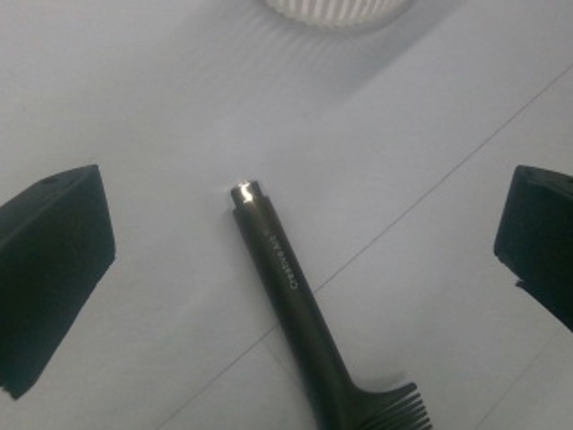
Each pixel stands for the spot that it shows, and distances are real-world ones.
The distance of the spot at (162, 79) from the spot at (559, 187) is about 19.5 centimeters.
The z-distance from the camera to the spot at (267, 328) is 17.9 centimeters.
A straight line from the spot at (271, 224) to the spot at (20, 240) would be 12.7 centimeters long.
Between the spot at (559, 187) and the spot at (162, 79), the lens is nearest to the spot at (559, 187).
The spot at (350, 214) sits 20.0 centimeters from the camera.
